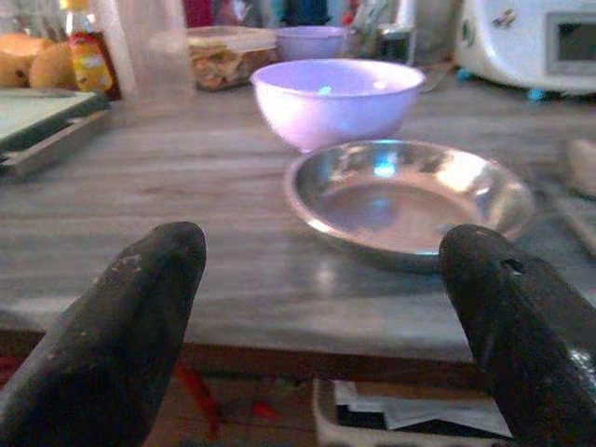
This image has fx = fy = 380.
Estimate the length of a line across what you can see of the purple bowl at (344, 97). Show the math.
Real size ~ 14.7 cm
Opposite edges: (262, 113), (421, 83)
Size in the image = sqrt((421 - 262)**2 + (113 - 83)**2) = 162 px
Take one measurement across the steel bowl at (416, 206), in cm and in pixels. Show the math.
Real size ~ 14.9 cm
Opposite edges: (284, 182), (528, 227)
Size in the image = sqrt((528 - 284)**2 + (227 - 182)**2) = 248 px
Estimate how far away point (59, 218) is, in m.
0.289
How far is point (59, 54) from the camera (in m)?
0.545
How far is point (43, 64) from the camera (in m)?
0.545
